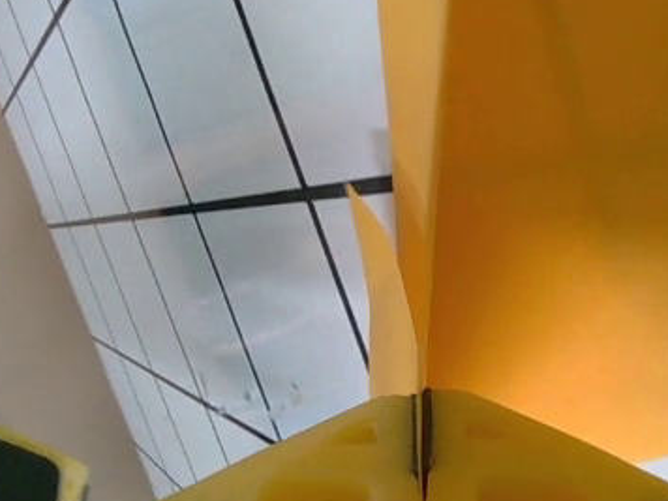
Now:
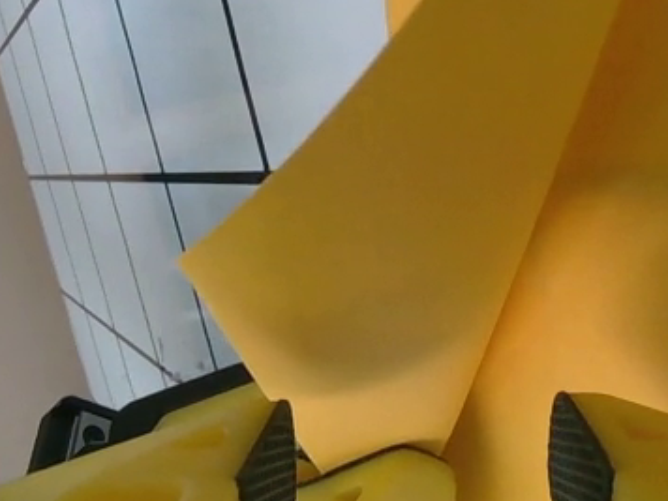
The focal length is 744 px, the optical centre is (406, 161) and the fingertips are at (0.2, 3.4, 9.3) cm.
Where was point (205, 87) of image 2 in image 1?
[229, 111]
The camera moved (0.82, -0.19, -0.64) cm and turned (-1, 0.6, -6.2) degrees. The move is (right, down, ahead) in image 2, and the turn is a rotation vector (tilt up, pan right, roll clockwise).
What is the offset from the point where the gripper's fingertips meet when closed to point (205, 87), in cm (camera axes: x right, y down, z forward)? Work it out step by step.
In image 1: (229, 111)
Lens distortion: small
With the camera's turn undone = (229, 111) rotated by (1, -0.6, 6.2) degrees = (228, 78)
Parallax in x = 228 - 205 = 23 px
Pixels from centre = 228 - 406 = -178 px
Depth = (focal length · move right - pixels from centre · move ahead) / parallax = (744 · 0.82 - (-178) · (-0.64)) / 23 = (610.08 - 113.92) / 23 = 496.16 / 23 = 21.6 cm
Right of the camera = (x - centre x) · depth / focal length = (205 - 406) · 21.6 / 744 = -5.8 cm
Down from the camera = (y - centre y) · depth / focal length = (87 - 161) · 21.6 / 744 = -2.1 cm
From the fingertips = (right, down, depth) - fingertips = (-5.8, -2.1, 21.6) - (0.2, 3.4, 9.3) = (-6.0, -5.5, 12.3) cm
Would closing now pinch that exact spot? no
